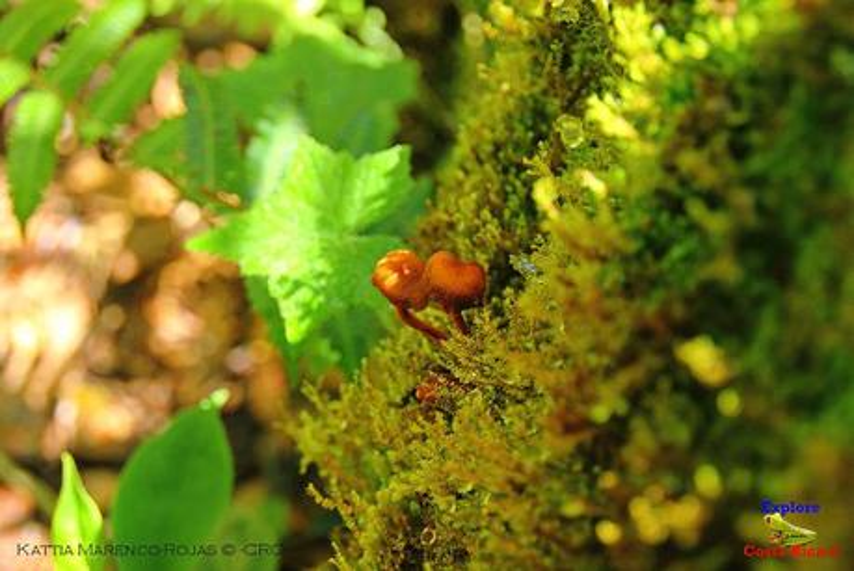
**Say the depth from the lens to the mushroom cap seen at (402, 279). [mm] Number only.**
244

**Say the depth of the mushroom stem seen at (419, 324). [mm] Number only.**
248

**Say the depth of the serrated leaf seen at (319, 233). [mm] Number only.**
285

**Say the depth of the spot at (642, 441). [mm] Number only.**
188

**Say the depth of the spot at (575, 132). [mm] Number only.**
233

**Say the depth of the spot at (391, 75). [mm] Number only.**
399

